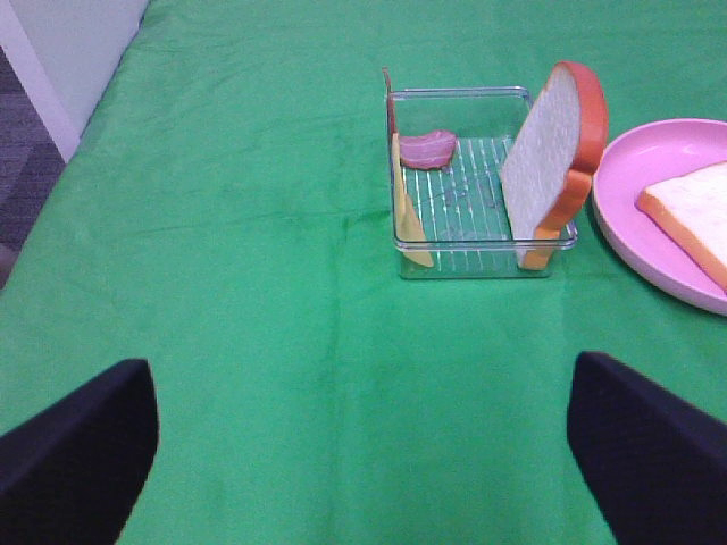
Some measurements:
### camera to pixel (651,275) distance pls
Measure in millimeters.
About 424 mm.

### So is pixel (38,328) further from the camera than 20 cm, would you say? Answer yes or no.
Yes.

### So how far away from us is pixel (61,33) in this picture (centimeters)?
Around 56.1 cm.

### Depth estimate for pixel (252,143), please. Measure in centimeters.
It's about 55.5 cm away.

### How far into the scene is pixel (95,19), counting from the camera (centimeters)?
The camera is 61.7 cm from pixel (95,19).

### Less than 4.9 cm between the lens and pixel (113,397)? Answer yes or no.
No.

